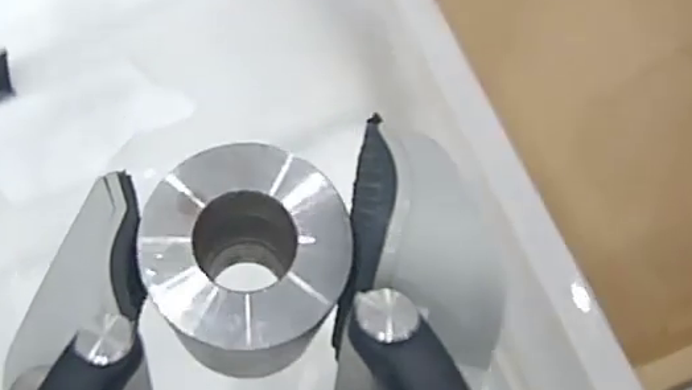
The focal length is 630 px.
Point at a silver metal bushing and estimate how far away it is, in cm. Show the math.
Location: (241, 204)
Edge pixels: (172, 326), (323, 174)
Size in pixels = sqrt((323 - 172)**2 + (326 - 174)**2) = 214 px
Real size ~ 3.7 cm
Depth = focal length * real size / size in pixels = 630 * 3.7 / 214 = 10.9 cm
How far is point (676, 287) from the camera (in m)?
0.200
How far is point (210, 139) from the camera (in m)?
0.247
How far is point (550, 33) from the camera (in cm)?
24.5
